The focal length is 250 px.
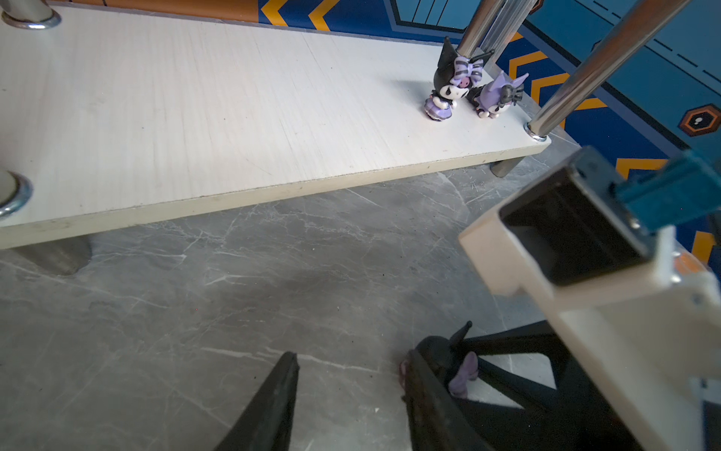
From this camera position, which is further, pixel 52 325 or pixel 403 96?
pixel 403 96

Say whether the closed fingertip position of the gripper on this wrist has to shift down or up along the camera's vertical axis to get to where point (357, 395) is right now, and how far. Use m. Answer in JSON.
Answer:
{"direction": "down", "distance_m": 0.065}

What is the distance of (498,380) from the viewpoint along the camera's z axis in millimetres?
162

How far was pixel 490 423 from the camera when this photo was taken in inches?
4.14

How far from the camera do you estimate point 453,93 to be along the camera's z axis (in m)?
0.237

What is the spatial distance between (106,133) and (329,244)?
16.8 centimetres

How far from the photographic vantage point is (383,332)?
0.206 metres

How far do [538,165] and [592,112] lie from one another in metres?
0.272

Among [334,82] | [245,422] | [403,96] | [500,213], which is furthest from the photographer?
[403,96]

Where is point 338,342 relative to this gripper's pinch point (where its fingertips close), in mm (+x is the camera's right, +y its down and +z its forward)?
(-10, 36, 97)

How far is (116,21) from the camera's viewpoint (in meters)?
0.212

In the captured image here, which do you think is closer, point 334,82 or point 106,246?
point 106,246

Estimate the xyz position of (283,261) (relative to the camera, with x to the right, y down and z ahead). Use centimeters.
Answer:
(-5.8, 3.2, 21.3)

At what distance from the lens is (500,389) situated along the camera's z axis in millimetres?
162

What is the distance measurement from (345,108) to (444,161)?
0.105 meters

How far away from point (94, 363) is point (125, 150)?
0.121 meters

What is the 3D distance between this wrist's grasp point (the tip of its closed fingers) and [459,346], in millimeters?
110

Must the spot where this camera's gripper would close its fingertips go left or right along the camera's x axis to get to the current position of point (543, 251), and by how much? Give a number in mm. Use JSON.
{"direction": "right", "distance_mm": 61}

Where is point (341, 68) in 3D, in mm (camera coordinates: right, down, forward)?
(-11, -153, 270)

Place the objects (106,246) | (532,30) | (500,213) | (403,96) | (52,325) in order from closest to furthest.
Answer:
1. (500,213)
2. (52,325)
3. (106,246)
4. (403,96)
5. (532,30)

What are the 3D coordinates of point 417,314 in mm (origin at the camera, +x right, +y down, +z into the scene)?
(57, 77, 222)

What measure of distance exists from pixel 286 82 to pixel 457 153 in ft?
0.573

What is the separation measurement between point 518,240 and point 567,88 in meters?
0.292

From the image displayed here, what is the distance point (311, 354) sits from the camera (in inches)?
7.22

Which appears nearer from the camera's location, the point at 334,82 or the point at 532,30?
the point at 334,82

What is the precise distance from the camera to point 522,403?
152mm

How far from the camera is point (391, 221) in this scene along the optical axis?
26.7 centimetres
